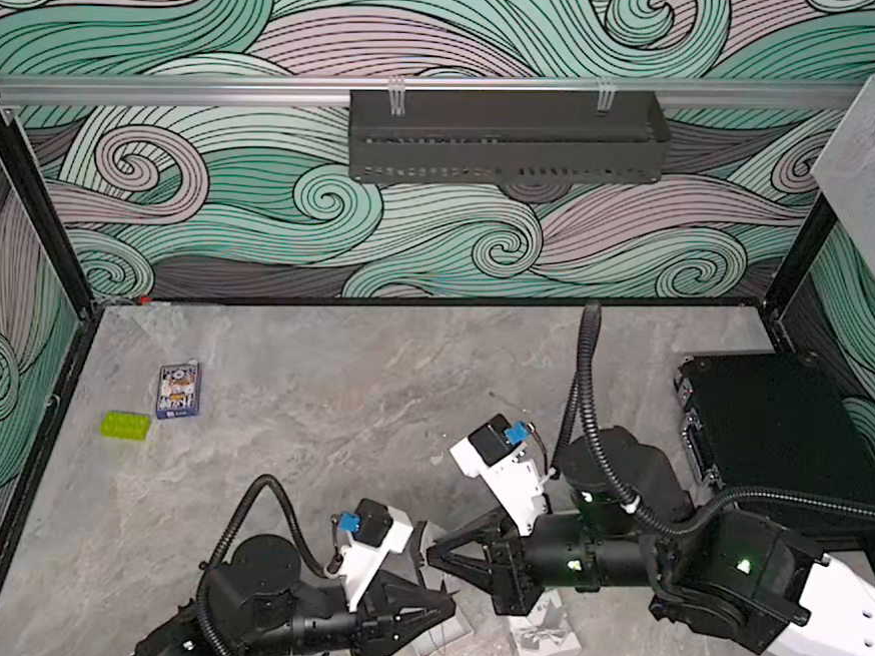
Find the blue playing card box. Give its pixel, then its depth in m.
(178, 383), 1.105 m
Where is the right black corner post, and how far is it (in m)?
(796, 259), 1.188 m
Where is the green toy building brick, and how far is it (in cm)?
(113, 426), 105.4 cm
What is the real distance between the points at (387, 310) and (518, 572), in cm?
70.9
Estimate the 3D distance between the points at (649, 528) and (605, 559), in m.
0.053
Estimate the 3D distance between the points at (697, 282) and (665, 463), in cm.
86.5
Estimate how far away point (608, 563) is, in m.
0.537
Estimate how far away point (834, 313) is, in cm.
112.7
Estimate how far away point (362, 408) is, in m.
1.102
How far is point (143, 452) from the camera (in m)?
1.044
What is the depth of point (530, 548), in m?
0.571
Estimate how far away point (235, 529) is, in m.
0.587
